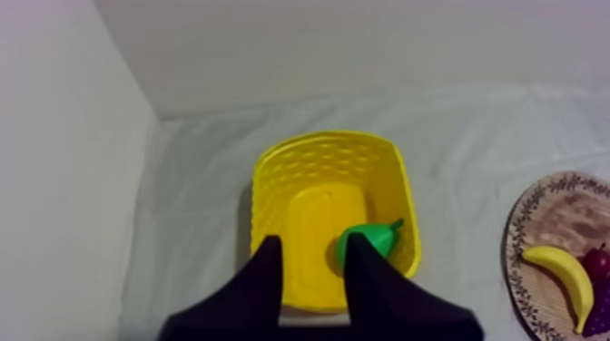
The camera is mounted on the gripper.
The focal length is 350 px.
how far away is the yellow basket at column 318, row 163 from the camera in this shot 20.6 inches
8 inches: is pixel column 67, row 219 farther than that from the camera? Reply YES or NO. YES
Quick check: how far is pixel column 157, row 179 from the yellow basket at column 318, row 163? 12.4 inches
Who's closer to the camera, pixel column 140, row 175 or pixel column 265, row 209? pixel column 265, row 209
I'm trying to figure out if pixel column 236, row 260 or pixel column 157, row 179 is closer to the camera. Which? pixel column 236, row 260
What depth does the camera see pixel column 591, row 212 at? 17.8 inches
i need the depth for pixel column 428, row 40 22.4 inches
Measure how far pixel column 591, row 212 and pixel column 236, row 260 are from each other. 23.7 inches
